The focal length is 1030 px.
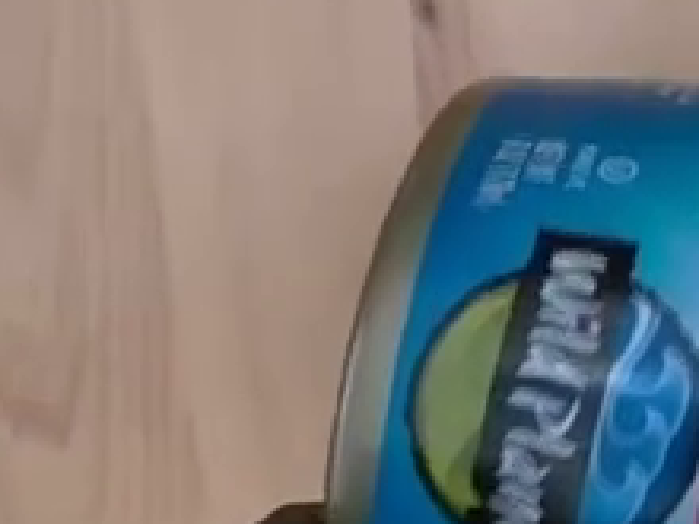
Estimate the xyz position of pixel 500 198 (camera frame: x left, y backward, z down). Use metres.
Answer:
(-0.013, -0.091, -0.005)

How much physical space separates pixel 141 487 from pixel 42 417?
0.023 m

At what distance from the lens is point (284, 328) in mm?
183

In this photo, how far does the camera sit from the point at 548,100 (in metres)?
0.099

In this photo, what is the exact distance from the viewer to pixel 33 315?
0.647 feet

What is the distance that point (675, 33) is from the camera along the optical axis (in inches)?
6.13

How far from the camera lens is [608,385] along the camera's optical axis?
0.261 feet

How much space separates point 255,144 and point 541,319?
0.103m

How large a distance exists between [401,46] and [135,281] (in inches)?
2.51

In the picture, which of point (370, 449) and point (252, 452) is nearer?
point (370, 449)

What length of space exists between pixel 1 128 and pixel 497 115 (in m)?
0.120

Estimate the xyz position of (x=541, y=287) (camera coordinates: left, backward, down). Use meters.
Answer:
(-0.016, -0.085, 0.002)

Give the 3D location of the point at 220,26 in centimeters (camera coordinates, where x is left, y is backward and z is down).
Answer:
(2.0, -17.7, -3.8)

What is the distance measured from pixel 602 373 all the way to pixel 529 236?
0.014 meters

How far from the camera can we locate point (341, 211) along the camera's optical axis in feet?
0.578

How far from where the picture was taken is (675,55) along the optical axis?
0.156 meters

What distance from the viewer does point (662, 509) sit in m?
0.077

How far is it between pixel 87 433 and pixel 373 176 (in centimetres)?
7.5

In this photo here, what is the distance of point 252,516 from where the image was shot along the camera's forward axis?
19.1cm
